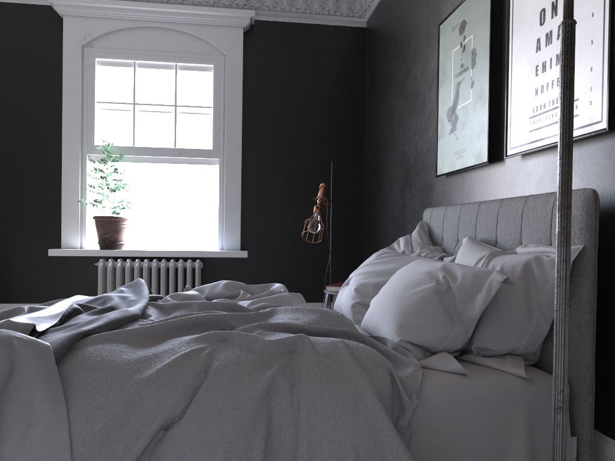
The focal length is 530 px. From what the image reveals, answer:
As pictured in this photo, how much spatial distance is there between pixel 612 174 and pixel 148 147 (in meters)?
4.64

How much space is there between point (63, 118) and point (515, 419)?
17.0 feet

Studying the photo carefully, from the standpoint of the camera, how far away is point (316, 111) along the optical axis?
599 cm

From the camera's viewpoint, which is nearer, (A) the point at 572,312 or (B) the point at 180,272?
(A) the point at 572,312

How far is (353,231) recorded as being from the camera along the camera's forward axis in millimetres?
6070

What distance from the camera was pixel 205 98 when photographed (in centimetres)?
574

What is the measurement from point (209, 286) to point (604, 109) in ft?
7.27

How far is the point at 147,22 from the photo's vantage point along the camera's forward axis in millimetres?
5590

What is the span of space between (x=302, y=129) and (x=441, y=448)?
4.54 m

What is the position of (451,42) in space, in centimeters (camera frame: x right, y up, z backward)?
(96, 131, -353)

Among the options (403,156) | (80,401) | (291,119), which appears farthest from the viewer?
(291,119)

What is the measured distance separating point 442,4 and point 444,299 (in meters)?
2.56

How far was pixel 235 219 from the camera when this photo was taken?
5.75m

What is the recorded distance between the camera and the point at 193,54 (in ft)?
18.7

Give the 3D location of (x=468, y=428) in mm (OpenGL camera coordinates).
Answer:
(589, -689, -1952)

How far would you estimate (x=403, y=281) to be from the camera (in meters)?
2.39

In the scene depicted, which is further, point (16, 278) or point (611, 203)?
point (16, 278)

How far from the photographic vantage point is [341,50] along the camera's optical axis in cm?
602

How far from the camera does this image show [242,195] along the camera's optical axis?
589 centimetres

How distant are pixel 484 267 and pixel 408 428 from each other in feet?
2.72

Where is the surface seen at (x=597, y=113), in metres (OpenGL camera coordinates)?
(1.14, 0.50, -2.10)

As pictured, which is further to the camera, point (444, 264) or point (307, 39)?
point (307, 39)

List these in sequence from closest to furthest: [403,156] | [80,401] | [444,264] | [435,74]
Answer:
[80,401], [444,264], [435,74], [403,156]
